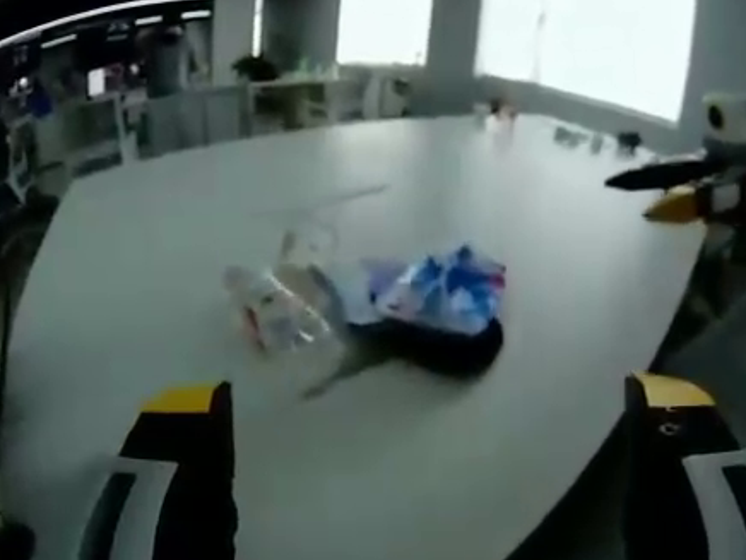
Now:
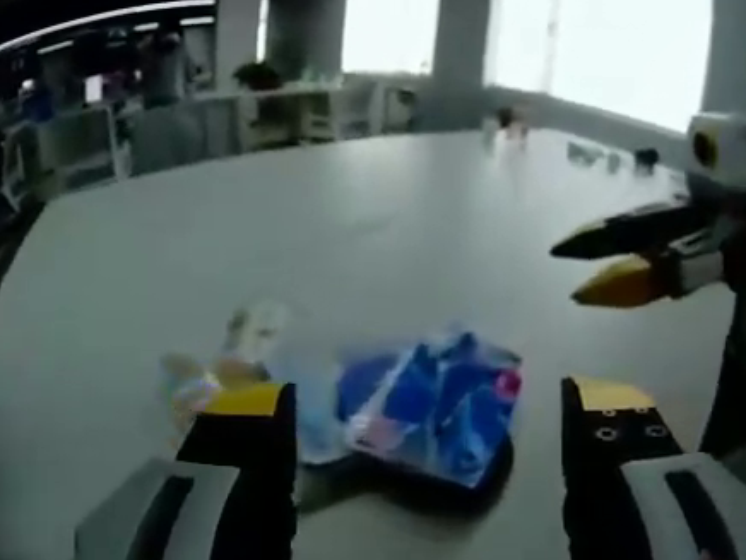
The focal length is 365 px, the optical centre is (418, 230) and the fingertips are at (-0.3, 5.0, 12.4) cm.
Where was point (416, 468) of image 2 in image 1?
[431, 325]
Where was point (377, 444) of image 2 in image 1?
[403, 308]
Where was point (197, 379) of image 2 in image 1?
[263, 276]
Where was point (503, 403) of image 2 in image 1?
[494, 293]
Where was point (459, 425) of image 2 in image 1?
[461, 304]
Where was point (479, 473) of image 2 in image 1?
[478, 330]
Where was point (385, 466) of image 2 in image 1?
[408, 325]
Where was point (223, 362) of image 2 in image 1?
[281, 267]
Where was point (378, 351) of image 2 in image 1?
[396, 265]
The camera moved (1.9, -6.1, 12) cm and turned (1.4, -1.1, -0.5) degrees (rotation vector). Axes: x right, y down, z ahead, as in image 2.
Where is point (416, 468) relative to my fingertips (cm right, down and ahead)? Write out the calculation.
In image 1: (431, 325)
Lens distortion: too large to triangulate
Estimated depth: about 19.9 cm
Right of the camera: about -0.1 cm
Down from the camera: about 15.3 cm
From the fingertips = (right, down, depth) - fingertips = (-0.1, 15.3, 19.9) - (-0.3, 5.0, 12.4) = (0.2, 10.3, 7.5) cm
If I closed now, would that point be between the fingertips? no
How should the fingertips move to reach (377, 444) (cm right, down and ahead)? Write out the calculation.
In image 1: (403, 308)
Lens distortion: too large to triangulate
Estimated depth: about 21.1 cm
Right of the camera: about -2.7 cm
Down from the camera: about 14.1 cm
From the fingertips = (right, down, depth) - fingertips = (-2.7, 14.1, 21.1) - (-0.3, 5.0, 12.4) = (-2.4, 9.1, 8.7) cm
If I closed now, would that point be between the fingertips? no
